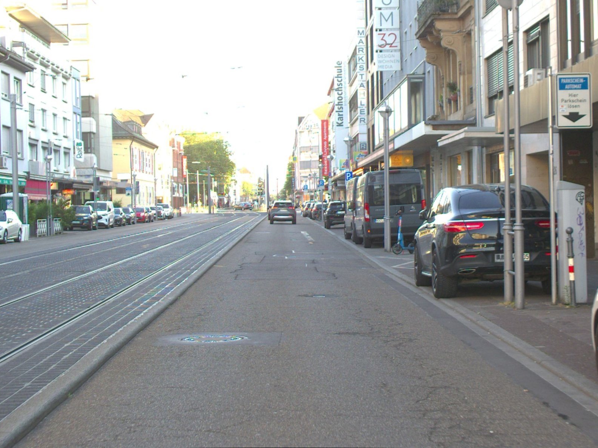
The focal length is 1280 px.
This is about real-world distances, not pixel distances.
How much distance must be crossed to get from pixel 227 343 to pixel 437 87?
43841mm

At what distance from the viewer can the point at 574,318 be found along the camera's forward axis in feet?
52.5

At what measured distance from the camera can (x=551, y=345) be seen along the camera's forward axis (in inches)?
527

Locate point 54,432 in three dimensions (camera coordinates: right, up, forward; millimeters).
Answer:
(-1627, -1381, 8513)

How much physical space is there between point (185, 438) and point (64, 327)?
7.08m

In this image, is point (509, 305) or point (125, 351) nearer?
point (125, 351)

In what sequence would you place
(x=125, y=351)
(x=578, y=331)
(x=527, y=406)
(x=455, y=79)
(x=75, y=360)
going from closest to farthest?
(x=527, y=406) → (x=75, y=360) → (x=125, y=351) → (x=578, y=331) → (x=455, y=79)

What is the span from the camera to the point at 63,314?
16883mm

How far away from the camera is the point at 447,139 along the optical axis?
47119 mm

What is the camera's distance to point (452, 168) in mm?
52907

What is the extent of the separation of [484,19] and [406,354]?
3071 cm

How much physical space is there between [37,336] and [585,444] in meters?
7.66

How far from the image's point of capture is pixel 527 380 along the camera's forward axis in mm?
10999

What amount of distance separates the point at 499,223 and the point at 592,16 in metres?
11.7

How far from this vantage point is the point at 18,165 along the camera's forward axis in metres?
74.1

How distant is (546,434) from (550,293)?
1184cm

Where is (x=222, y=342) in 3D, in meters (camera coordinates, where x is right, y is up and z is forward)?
(-0.83, -1.29, 13.99)

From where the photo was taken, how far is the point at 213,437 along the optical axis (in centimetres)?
841

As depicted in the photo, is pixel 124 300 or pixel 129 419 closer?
pixel 129 419

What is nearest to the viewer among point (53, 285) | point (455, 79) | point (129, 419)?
point (129, 419)

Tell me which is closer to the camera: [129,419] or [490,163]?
[129,419]

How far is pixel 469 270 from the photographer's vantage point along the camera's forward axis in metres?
18.9

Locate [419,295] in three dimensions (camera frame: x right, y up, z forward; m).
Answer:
(1.93, -1.14, 20.62)
